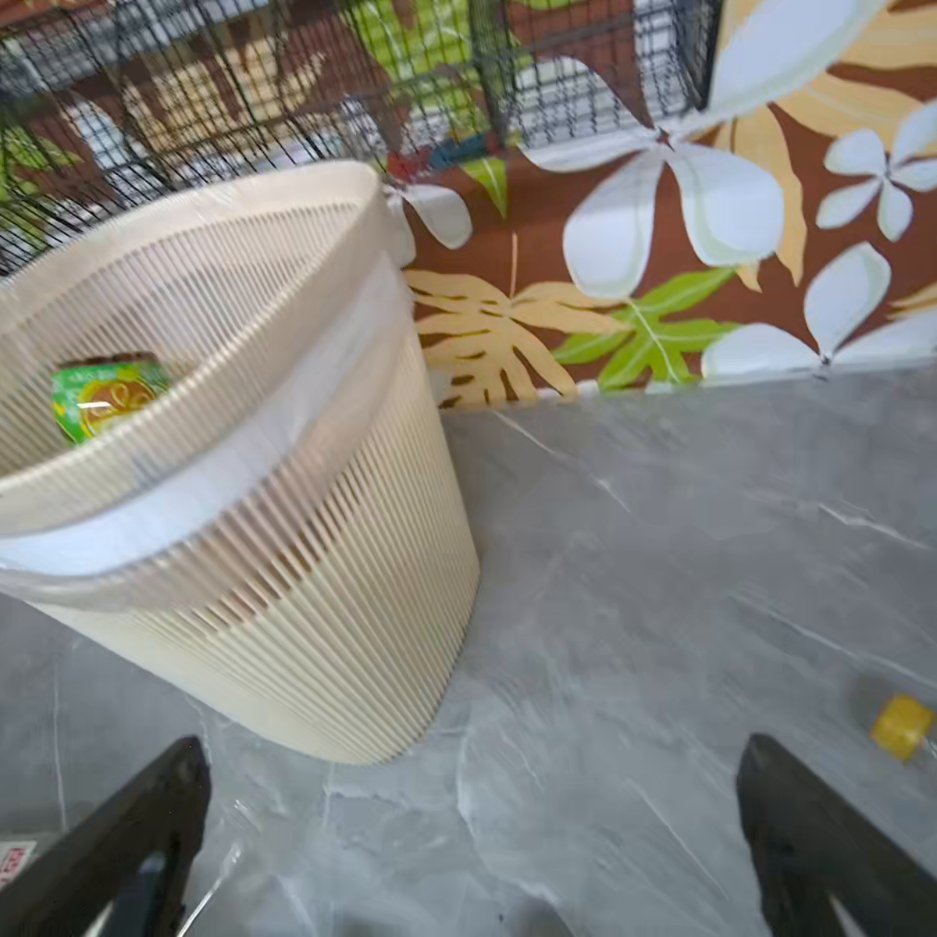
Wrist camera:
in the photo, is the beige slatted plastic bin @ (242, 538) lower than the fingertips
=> No.
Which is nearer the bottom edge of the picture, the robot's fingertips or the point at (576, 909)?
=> The point at (576, 909).
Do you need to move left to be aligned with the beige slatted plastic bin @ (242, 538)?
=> Yes.
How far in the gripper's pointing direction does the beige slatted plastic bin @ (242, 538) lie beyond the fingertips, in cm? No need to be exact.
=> 10
